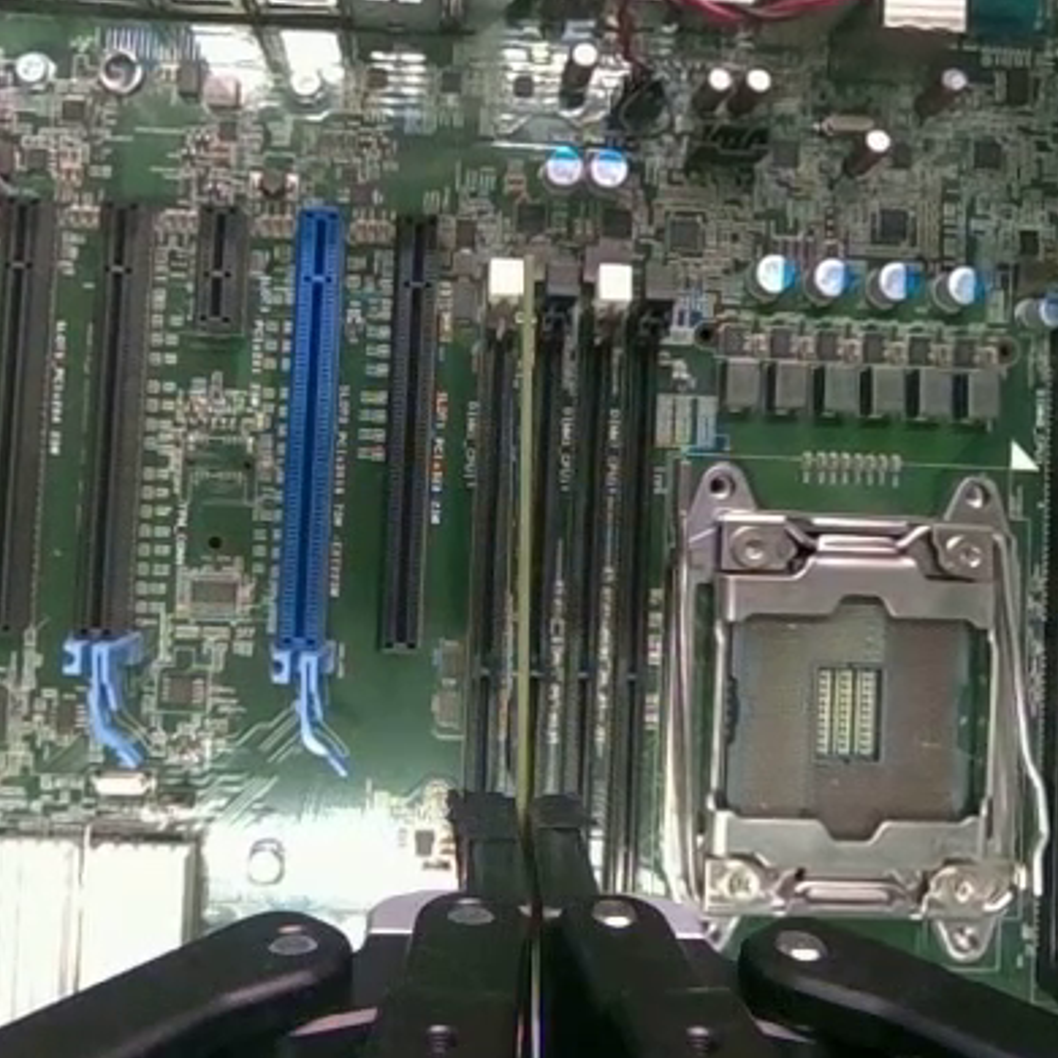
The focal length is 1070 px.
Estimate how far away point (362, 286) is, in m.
0.231
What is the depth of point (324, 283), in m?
0.226
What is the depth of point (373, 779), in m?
0.226
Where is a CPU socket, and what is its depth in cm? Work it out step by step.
Location: (853, 771)
Edges: (848, 912), (869, 519)
Apparent span = √((869 - 848)² + (912 - 519)²) = 394 px
Real span ≈ 8.3 cm
Depth = focal length · real span / apparent span = 1070 · 8.3 / 394 = 22.5 cm
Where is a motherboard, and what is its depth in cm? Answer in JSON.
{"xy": [310, 432], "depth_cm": 22.6}
